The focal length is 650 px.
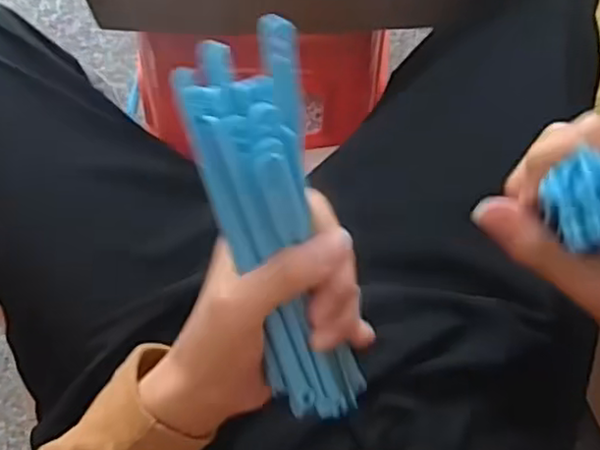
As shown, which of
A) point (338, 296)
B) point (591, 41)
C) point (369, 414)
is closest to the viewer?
point (338, 296)

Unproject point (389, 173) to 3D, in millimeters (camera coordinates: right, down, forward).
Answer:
(62, -36, 453)

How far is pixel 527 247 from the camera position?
26.1 cm

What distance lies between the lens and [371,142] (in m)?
0.46

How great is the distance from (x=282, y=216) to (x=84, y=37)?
0.84 m

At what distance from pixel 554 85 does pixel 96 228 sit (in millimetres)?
314

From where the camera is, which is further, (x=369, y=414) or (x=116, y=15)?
(x=116, y=15)

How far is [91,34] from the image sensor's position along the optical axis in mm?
984

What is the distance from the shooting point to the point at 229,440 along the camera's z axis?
359mm

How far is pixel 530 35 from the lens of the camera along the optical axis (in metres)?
0.44

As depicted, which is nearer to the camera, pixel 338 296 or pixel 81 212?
pixel 338 296

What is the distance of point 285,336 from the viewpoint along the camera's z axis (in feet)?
0.92

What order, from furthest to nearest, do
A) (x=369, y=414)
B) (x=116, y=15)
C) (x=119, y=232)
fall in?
(x=116, y=15) → (x=119, y=232) → (x=369, y=414)

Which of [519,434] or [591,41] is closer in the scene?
[519,434]

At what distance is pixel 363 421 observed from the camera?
1.158 feet

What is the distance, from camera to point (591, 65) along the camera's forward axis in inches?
19.00

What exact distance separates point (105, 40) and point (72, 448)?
81.3 centimetres

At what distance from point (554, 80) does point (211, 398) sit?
1.024ft

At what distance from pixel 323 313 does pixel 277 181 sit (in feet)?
0.20

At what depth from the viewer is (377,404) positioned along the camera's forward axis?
14.28 inches

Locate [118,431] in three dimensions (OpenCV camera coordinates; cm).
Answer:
(-8.1, 9.2, 28.8)

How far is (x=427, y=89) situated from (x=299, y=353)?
24.0 centimetres

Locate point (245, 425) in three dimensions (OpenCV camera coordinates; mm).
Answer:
(-31, 112, 362)
